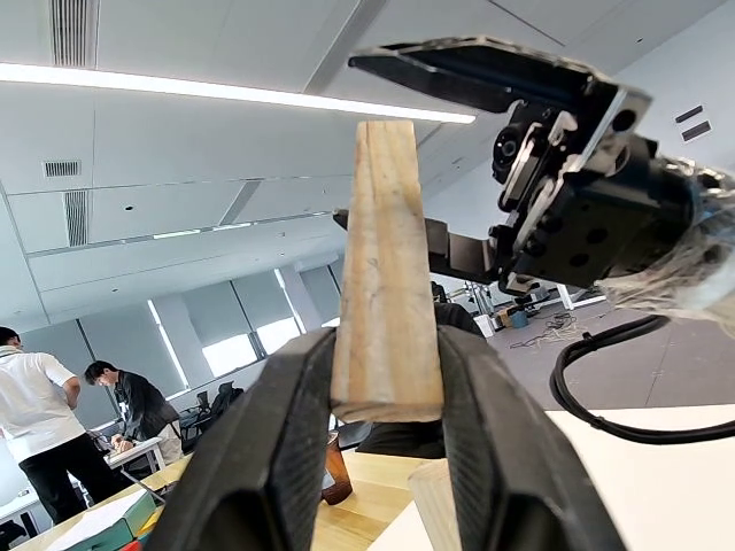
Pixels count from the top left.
Q: Of the two, the spot at pixel (239, 405) and the spot at pixel (44, 21), which is closest to the camera?
A: the spot at pixel (239, 405)
Q: Of the two, the spot at pixel (342, 411) and the spot at pixel (423, 238), which is closest to the camera?
A: the spot at pixel (342, 411)
Q: Of the two, the spot at pixel (689, 246) and the spot at pixel (296, 367), which is closest to the camera?
A: the spot at pixel (296, 367)
Q: what's the real distance the spot at pixel (689, 246) to the spot at pixel (296, 367)
A: about 19.7 cm
Q: The spot at pixel (351, 519): more than 100 cm from the lens or not? Answer yes or no.
A: no
